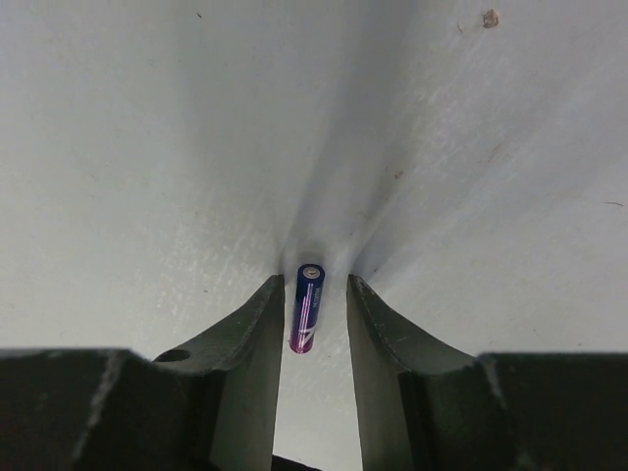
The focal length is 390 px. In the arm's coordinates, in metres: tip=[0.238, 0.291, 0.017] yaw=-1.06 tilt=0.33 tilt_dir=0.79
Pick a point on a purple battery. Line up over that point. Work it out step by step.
Purple battery: pixel (310, 277)
Spot straight below the gripper: (315, 281)
Error right in the picture ≈ -0.001 m
Error up in the picture ≈ 0.006 m
Picture right, in the arm's axes = (cos(yaw), sin(yaw)) = (cos(-1.06), sin(-1.06)) = (0.489, -0.872)
Picture up, in the arm's axes = (-sin(yaw), cos(yaw)) = (0.872, 0.489)
Move = error right * picture right + error up * picture up = -0.001 * (0.489, -0.872) + 0.006 * (0.872, 0.489) = (0.005, 0.004) m
Goal = tip + move = (0.238, 0.291) + (0.005, 0.004) = (0.243, 0.295) m
Distance to move = sqrt(0.005^2 + 0.004^2) = 0.006 m
Lined up to begin with (within 0.02 m)? 0.006 < 0.02, so yes
